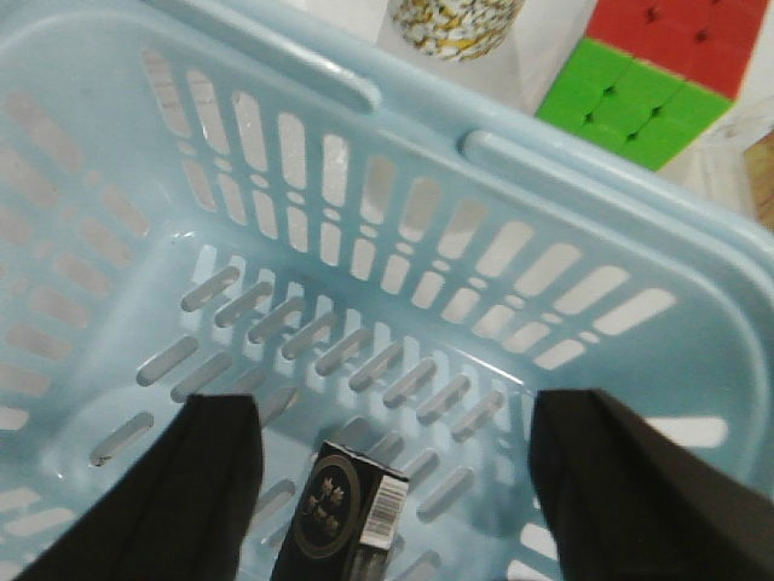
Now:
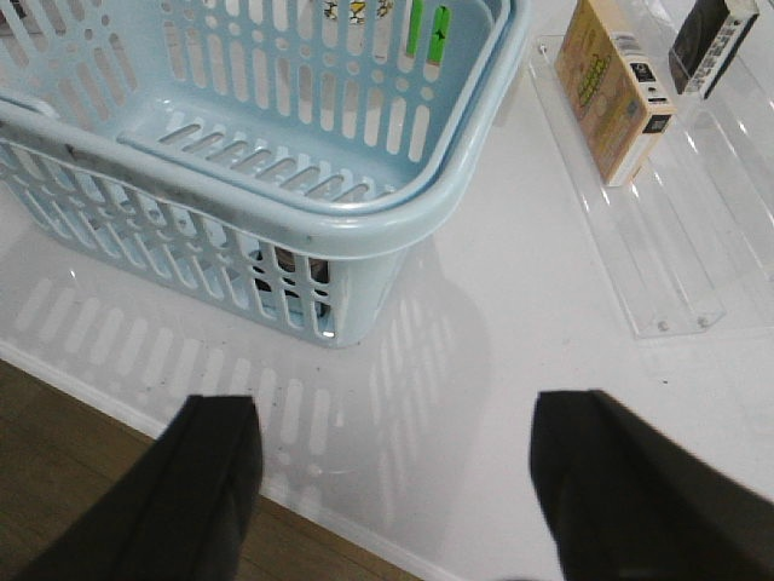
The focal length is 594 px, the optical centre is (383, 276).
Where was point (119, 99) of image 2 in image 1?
[123, 257]
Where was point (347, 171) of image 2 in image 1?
[442, 355]
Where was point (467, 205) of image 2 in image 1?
hidden
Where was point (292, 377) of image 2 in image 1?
out of view
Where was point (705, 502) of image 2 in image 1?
on the gripper
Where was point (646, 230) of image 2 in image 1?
out of view
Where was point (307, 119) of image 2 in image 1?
[393, 291]
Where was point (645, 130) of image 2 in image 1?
out of view
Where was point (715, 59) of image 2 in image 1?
out of view
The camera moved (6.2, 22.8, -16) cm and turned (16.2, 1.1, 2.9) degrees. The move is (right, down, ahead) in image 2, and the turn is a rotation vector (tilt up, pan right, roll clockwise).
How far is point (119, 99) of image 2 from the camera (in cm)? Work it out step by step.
Same point in image 1: (123, 257)
Lens distortion: small
Without the rotation = (123, 257) rotated by (-16.2, -1.1, -2.9) degrees = (104, 443)
Parallax in y = 443 - 99 = 344 px
Pixels from centre = 443 - 276 = 167 px
Depth = (focal length * move down - pixels from centre * move ahead) / parallax = (594 * 22.8 - 167 * (-16)) / 344 = (13543.2 - (-2672)) / 344 = 16215.2 / 344 = 47.1 cm
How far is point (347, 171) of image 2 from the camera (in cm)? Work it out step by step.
Same point in image 1: (442, 355)
Lens distortion: small
Without the rotation = (442, 355) rotated by (-16.2, -1.1, -2.9) degrees = (444, 534)
Parallax in y = 534 - 171 = 363 px
Pixels from centre = 534 - 276 = 258 px
Depth = (focal length * move down - pixels from centre * move ahead) / parallax = (594 * 22.8 - 258 * (-16)) / 363 = (13543.2 - (-4128)) / 363 = 17671.2 / 363 = 48.7 cm
